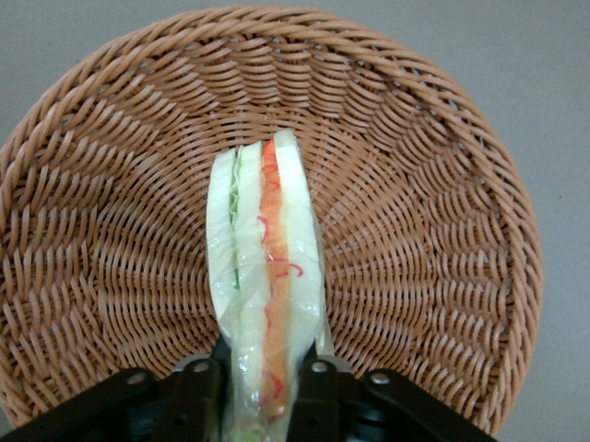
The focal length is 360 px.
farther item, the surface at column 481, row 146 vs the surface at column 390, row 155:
the surface at column 390, row 155
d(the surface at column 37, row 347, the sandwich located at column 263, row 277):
15.1 centimeters
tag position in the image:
not found
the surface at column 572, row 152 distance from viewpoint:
23.4 centimeters
